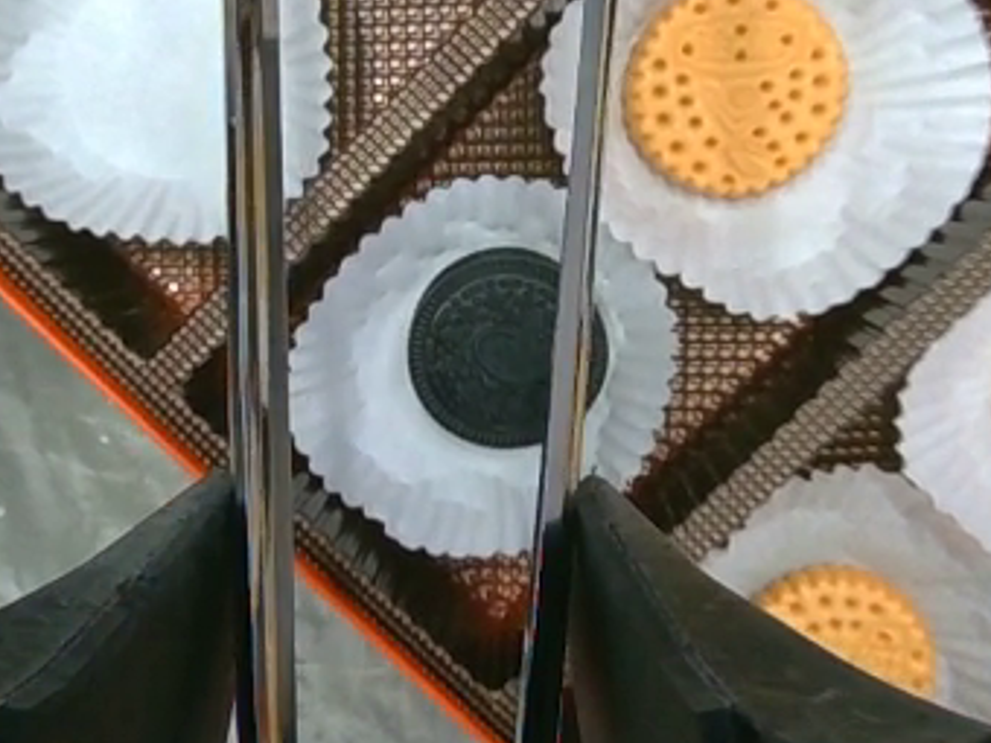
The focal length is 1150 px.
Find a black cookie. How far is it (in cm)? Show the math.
Position in the image: (485, 319)
Endpoints: (474, 440), (487, 251)
Size in pixels = sqrt((487 - 474)**2 + (440 - 251)**2) = 189 px
Actual size ~ 4.5 cm
Distance = focal length * actual size / size in pixels = 1150 * 4.5 / 189 = 27.4 cm
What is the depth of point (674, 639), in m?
0.089
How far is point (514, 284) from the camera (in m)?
0.267
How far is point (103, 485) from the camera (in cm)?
29.7
